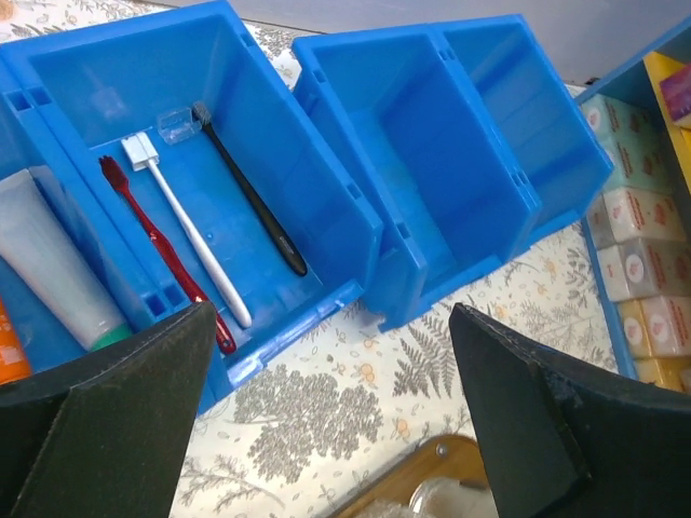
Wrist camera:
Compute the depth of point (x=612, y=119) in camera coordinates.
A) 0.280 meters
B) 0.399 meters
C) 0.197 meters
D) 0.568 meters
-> D)
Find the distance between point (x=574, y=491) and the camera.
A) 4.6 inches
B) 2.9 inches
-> B)
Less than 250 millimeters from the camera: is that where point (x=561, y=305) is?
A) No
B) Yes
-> A)
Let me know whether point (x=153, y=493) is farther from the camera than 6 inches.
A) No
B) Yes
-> A)
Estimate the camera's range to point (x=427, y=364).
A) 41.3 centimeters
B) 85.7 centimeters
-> A)
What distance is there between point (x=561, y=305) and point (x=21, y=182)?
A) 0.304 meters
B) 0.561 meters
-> B)
